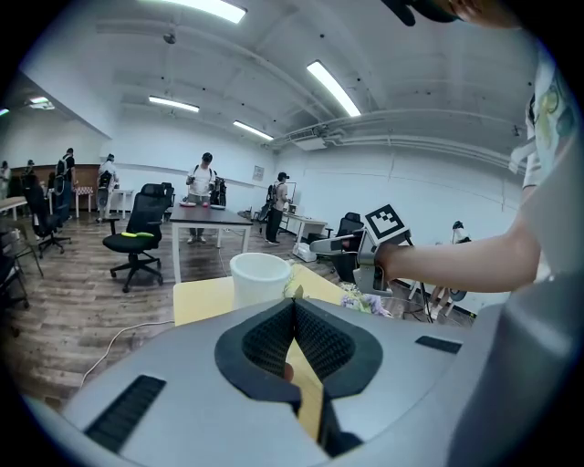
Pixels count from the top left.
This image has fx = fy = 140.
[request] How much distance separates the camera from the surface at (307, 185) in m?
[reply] The surface at (307, 185) sits about 4.74 metres away.
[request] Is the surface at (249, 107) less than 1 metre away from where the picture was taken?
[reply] no
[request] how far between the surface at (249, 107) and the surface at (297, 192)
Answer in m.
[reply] approx 3.26 metres
